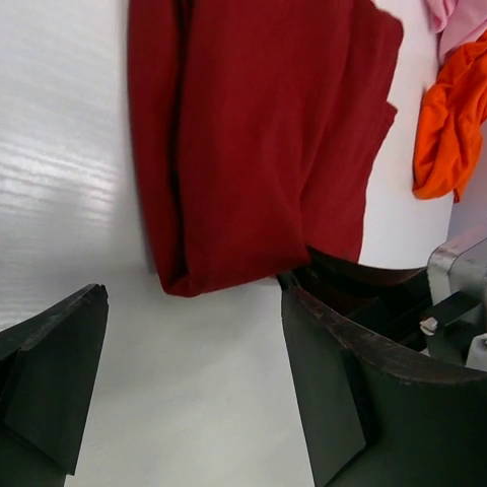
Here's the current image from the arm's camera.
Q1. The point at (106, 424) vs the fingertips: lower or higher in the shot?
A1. lower

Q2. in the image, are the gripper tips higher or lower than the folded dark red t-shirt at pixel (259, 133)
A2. lower

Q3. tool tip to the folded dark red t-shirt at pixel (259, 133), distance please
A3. about 11.0cm

